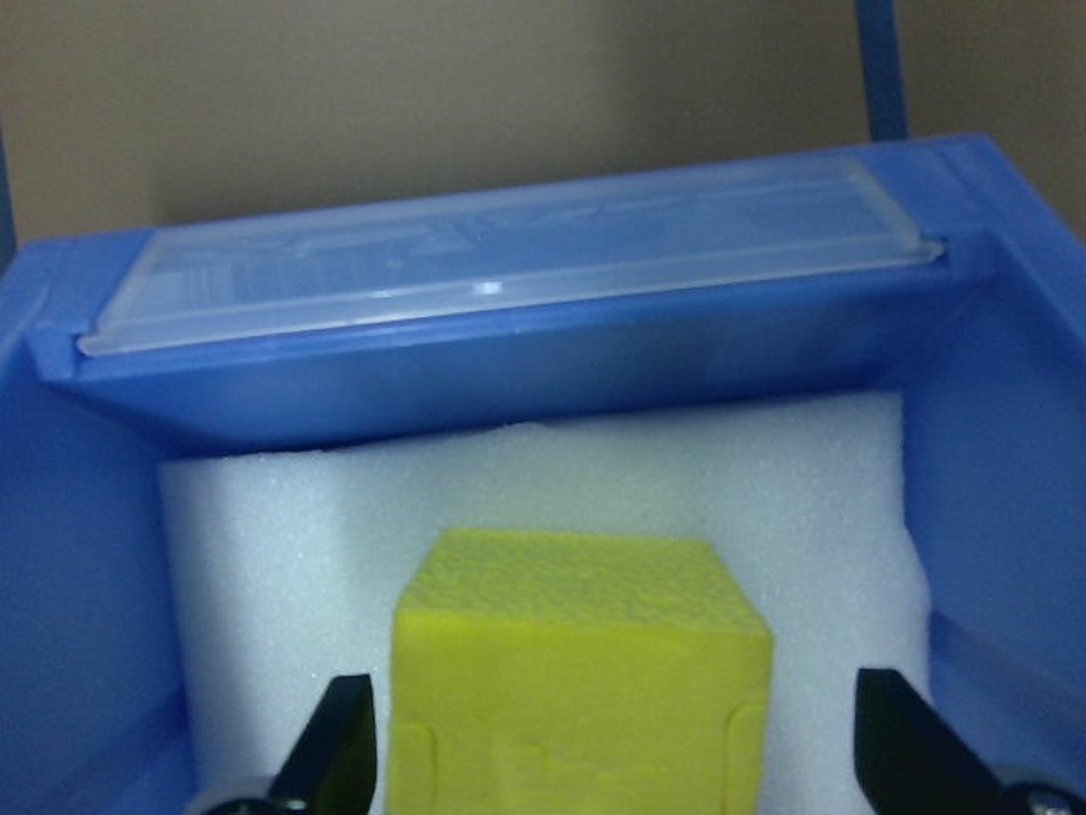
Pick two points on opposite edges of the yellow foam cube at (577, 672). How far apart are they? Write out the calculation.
True span ~ 6.1 cm
Opposite edges: (392, 672), (769, 672)
Apparent span = 769 - 392 = 377 px
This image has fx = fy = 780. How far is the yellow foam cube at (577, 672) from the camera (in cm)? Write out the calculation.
Distance from the camera = focal length * true span / apparent span = 780 * 6.1 / 377 = 12.6 cm
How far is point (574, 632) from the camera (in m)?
0.126
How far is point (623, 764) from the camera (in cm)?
12.7
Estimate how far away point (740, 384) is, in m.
0.182
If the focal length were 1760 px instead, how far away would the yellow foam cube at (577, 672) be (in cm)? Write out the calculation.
Distance from the camera = focal length * true span / apparent span = 1760 * 6.1 / 377 = 28.5 cm
